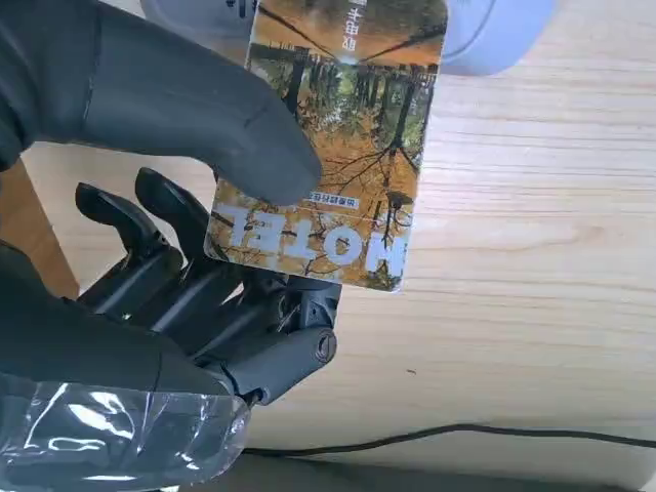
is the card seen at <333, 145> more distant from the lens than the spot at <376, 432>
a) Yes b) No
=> b) No
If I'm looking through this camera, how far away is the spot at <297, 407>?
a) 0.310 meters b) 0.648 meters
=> a) 0.310 meters
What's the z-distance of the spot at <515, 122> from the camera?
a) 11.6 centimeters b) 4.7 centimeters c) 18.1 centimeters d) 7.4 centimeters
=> c) 18.1 centimeters
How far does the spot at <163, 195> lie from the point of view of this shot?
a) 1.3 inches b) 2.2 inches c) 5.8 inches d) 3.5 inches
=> c) 5.8 inches
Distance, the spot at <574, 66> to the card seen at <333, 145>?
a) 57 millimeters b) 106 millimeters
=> b) 106 millimeters
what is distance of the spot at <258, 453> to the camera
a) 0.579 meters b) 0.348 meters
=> b) 0.348 meters
